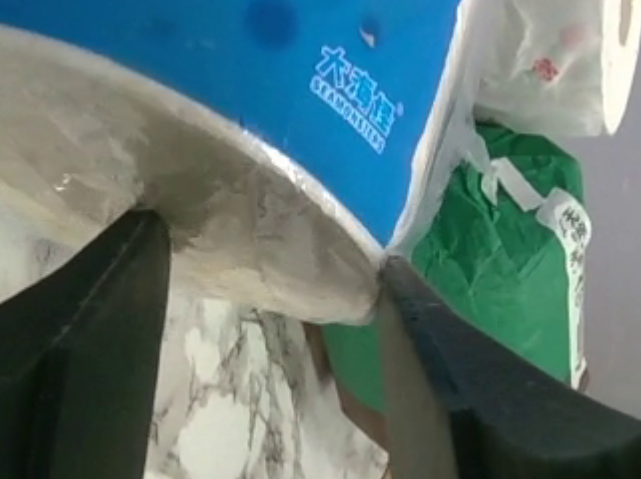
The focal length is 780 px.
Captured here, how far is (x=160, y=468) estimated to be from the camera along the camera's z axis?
92 mm

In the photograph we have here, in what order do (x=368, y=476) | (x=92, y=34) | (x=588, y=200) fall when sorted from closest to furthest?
(x=368, y=476) → (x=92, y=34) → (x=588, y=200)

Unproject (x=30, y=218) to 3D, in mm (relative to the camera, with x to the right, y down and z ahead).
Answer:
(-64, -5, 171)

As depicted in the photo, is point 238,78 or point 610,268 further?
point 610,268

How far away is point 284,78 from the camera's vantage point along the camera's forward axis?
11.3 centimetres

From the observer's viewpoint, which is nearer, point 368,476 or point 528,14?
point 368,476

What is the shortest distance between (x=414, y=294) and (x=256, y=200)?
28 mm

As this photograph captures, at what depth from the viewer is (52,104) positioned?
11.6cm

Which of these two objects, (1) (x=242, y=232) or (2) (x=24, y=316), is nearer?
(2) (x=24, y=316)

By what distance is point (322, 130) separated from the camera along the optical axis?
117 mm

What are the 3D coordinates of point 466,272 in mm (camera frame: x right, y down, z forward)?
(49, 11, 267)

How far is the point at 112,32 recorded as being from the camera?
0.105 meters

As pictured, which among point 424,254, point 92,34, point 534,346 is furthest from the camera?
point 534,346

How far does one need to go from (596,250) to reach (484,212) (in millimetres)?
261

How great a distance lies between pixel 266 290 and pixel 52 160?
0.161ft

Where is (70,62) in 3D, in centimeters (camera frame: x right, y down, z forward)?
(-3.4, -2.4, 10.5)

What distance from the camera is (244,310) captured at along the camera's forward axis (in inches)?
12.18

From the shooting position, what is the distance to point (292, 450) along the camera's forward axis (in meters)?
0.368

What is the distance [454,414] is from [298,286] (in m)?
0.076

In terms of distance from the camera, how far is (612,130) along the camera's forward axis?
1.010 feet

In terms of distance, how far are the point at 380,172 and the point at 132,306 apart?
4.4 cm

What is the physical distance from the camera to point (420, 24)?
0.437 ft

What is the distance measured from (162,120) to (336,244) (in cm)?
3.5
